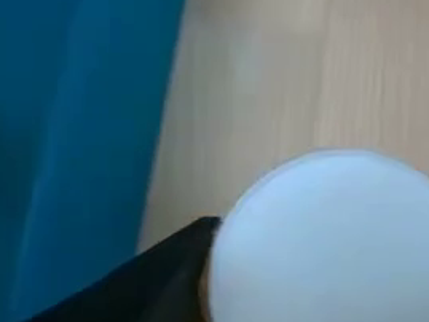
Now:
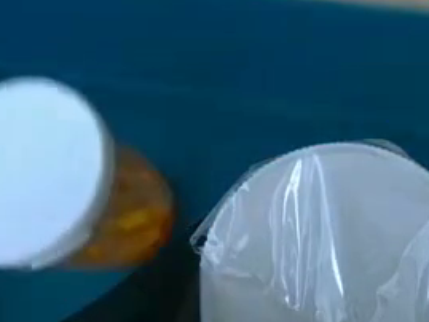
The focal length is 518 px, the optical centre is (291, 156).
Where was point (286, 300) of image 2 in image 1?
out of view
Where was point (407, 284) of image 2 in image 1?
moved
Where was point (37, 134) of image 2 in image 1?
out of view
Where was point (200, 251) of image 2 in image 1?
on the gripper
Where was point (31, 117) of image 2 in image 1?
out of view
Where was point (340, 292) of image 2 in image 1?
out of view
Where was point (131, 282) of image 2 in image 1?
on the gripper
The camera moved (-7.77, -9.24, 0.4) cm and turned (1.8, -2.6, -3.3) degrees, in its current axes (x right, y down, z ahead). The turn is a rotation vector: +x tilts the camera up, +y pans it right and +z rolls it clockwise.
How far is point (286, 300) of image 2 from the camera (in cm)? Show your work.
Match in image 1: out of view, so can't triangulate
Estimated depth ≈ 8.6 cm
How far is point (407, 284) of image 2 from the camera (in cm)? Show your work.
Match in image 1: it moved, so can't triangulate
Estimated depth ≈ 8.5 cm
